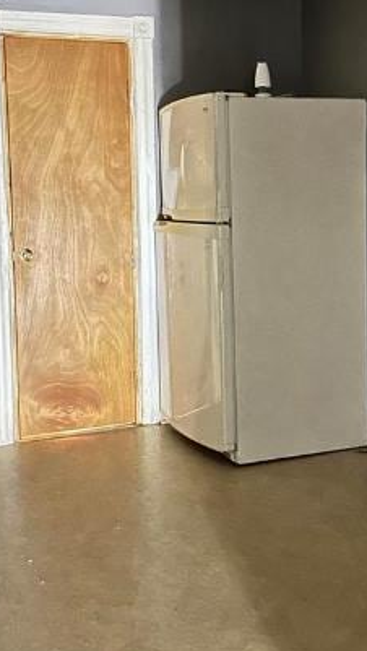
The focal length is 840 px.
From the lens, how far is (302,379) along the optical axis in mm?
3618

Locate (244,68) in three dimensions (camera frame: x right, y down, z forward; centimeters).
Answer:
(31, -132, 423)

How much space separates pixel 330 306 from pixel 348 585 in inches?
55.2

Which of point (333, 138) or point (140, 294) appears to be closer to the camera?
point (333, 138)

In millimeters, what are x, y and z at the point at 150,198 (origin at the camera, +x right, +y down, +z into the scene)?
(-164, -629, 4141)

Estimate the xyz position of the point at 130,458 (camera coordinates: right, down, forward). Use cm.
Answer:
(-23, 59, 379)

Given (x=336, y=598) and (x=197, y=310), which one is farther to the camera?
(x=197, y=310)

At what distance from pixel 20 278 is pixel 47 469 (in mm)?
929

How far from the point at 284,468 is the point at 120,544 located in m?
0.95

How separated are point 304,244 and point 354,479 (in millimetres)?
1003

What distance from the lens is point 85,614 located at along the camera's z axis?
244 cm

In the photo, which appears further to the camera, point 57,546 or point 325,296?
point 325,296

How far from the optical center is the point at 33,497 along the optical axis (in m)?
3.36

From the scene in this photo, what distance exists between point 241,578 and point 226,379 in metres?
1.07

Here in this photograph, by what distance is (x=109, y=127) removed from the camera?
13.3 feet

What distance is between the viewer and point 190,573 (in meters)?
2.65

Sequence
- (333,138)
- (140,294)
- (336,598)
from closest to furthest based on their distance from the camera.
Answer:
(336,598) → (333,138) → (140,294)

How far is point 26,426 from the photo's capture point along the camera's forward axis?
13.5 feet

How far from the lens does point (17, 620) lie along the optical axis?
2.42m

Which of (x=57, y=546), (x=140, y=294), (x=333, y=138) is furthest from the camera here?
(x=140, y=294)

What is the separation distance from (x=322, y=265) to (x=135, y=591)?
1658 millimetres

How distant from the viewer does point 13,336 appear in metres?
4.03

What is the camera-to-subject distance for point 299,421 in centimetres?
364
